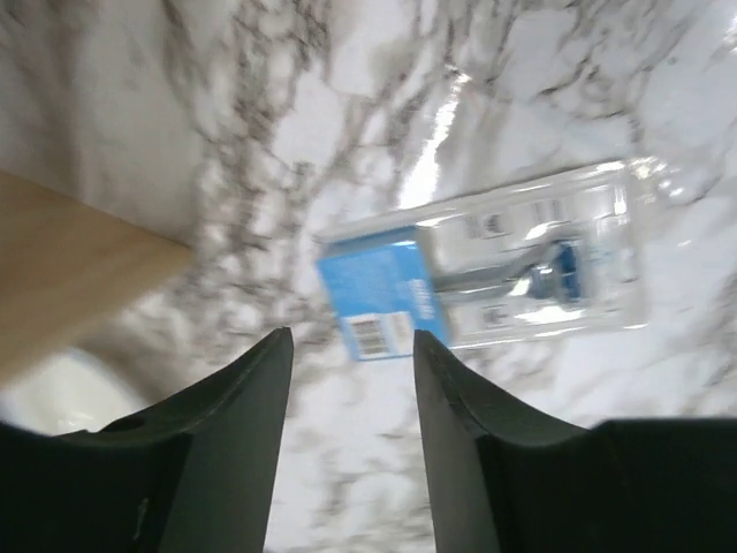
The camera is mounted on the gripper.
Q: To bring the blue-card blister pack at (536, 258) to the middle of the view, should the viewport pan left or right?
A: Right
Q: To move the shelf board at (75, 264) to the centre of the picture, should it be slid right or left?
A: Right
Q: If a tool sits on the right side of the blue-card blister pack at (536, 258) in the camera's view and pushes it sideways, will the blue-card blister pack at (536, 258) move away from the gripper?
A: No
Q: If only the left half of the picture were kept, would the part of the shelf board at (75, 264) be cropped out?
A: No
